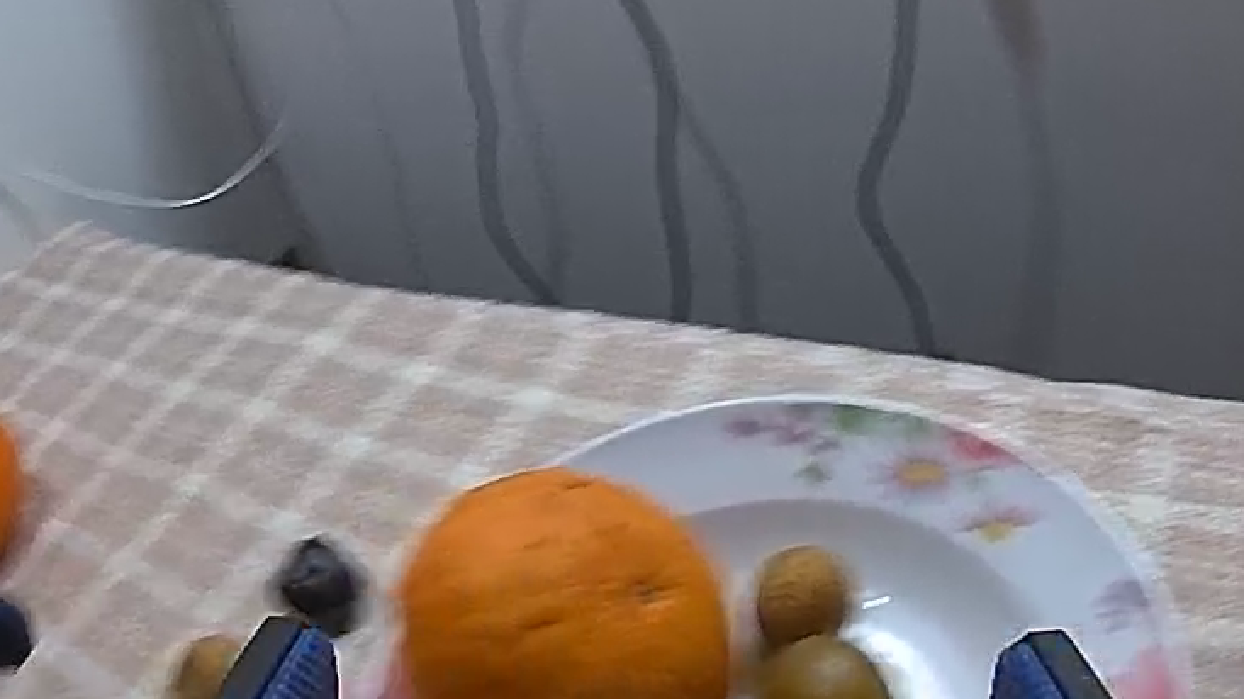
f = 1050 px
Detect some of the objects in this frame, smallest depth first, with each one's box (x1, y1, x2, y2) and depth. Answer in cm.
1. green round fruit: [754, 545, 854, 650]; 23.5 cm
2. dark blue berry: [275, 538, 363, 640]; 27.6 cm

